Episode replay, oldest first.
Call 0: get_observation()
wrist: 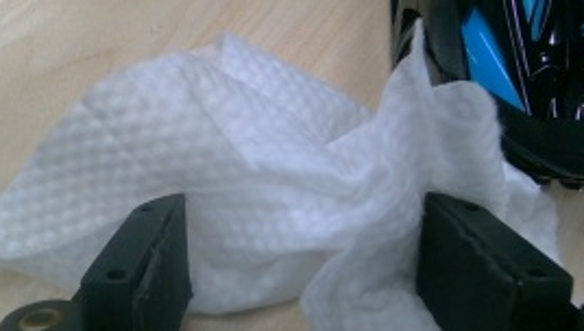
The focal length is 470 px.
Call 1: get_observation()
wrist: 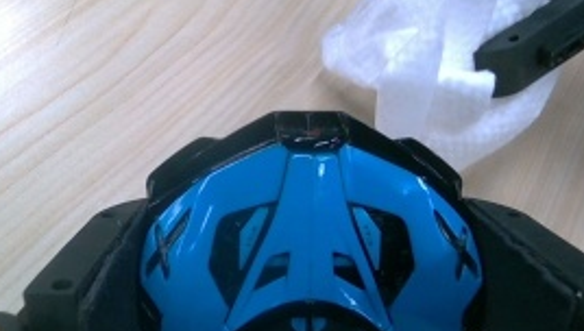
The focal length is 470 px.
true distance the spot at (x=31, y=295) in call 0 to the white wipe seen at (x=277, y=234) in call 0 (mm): 55
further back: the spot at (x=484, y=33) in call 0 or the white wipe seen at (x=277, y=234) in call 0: spot at (x=484, y=33) in call 0
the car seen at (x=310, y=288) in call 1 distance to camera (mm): 74
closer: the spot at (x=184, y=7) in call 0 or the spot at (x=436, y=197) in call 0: spot at (x=436, y=197) in call 0
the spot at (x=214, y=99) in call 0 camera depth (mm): 95
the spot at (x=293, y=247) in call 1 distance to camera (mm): 75
